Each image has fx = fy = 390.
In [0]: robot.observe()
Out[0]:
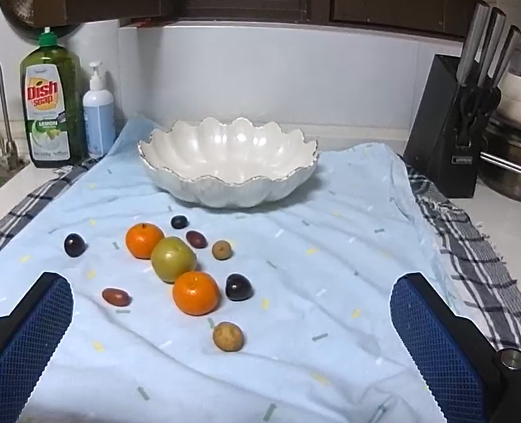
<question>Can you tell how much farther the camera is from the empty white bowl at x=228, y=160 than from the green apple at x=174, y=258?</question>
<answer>Roughly 30.2 cm.</answer>
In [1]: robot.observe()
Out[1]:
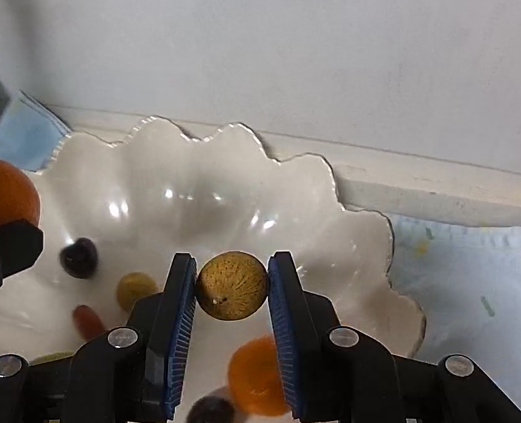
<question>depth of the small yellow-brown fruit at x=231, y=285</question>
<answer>Roughly 11.2 cm.</answer>
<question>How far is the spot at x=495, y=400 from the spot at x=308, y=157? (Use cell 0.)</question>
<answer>Roughly 56.5 cm.</answer>
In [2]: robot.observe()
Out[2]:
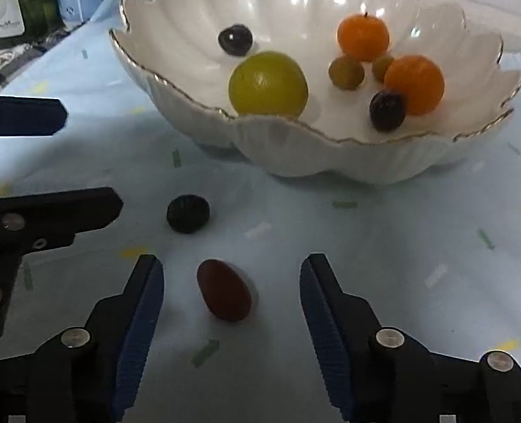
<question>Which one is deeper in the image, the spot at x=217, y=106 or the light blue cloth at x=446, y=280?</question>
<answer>The spot at x=217, y=106.</answer>
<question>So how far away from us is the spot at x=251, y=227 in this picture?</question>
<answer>Roughly 20.1 cm.</answer>
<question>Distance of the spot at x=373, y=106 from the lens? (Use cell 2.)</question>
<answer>Roughly 24.2 cm.</answer>
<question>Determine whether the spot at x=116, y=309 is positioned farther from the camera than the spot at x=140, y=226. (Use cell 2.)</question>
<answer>No.</answer>
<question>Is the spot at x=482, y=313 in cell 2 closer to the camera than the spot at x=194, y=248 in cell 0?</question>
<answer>Yes.</answer>
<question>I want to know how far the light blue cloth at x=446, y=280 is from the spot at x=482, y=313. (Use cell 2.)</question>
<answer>Roughly 2.6 cm.</answer>
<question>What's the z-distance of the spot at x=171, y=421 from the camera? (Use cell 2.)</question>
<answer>Roughly 13.6 cm.</answer>
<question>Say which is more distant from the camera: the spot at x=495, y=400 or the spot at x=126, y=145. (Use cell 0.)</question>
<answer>The spot at x=126, y=145.</answer>
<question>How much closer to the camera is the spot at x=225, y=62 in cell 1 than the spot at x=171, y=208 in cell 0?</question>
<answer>30.1 cm.</answer>
